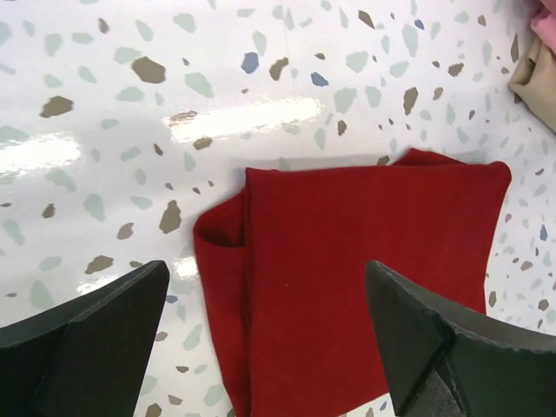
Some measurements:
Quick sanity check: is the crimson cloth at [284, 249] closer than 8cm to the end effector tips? No.
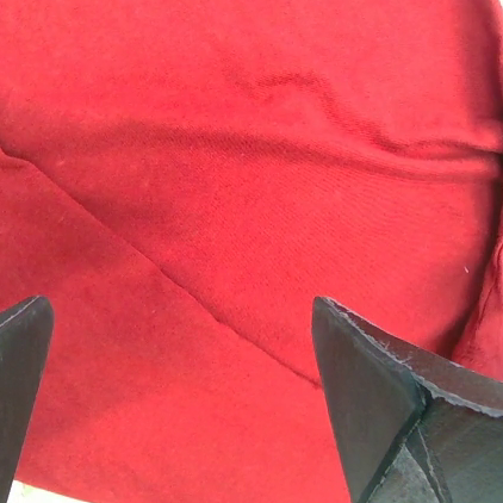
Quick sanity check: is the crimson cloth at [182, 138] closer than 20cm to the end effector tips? Yes.
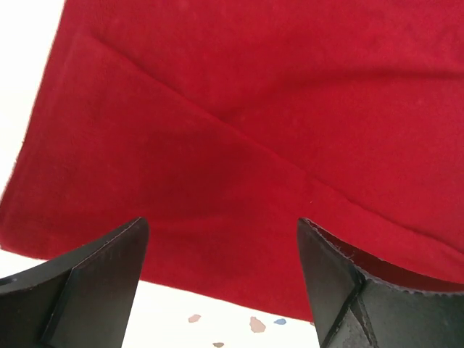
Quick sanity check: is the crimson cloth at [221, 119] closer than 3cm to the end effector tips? No.
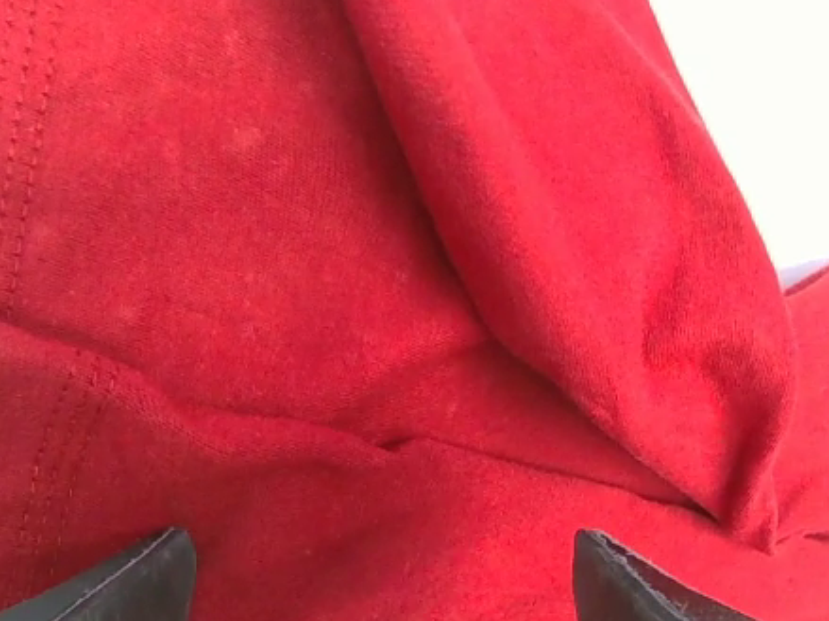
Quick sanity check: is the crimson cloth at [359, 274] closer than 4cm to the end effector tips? No.
